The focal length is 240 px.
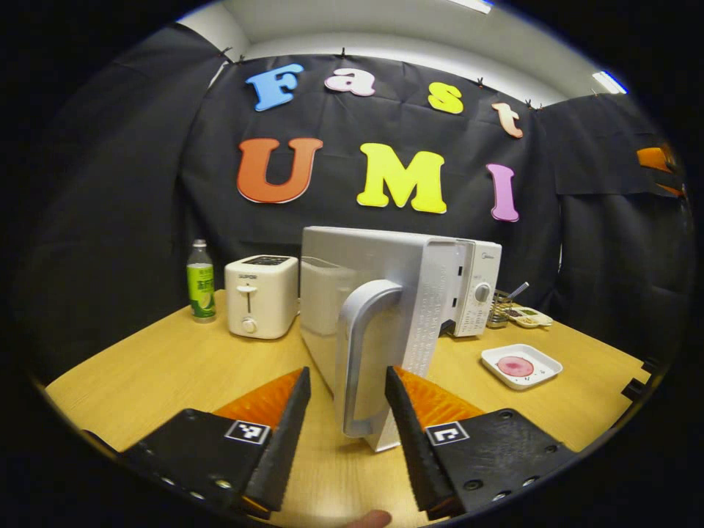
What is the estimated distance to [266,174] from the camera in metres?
0.751

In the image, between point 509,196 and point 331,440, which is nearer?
point 331,440

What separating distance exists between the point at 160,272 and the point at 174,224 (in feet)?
0.664

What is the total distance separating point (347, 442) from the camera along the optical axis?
0.621 feet

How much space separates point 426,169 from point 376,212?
29.6cm

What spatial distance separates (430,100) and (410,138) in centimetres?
31.9

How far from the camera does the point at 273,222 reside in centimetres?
76.7

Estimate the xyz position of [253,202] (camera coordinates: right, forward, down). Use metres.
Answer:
(-0.348, 0.749, -0.248)

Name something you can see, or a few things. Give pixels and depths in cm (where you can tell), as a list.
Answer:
- white toaster (261, 295): 40.9 cm
- small glass jar (498, 312)
- white microwave (476, 286): 45.4 cm
- green-labelled bottle (202, 282): 42.6 cm
- wooden table (182, 367): 26.7 cm
- white plate (521, 367): 32.2 cm

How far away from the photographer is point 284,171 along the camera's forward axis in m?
0.760

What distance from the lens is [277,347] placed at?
40.0cm

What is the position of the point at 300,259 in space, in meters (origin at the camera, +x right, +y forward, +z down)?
(-0.173, 0.772, -0.018)

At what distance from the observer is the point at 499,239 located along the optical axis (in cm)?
87.8

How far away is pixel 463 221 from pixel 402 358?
0.868 m

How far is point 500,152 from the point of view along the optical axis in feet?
2.752

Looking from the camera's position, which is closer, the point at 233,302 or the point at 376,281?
the point at 376,281

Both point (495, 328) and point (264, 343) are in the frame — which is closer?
point (264, 343)

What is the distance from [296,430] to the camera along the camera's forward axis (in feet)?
0.277
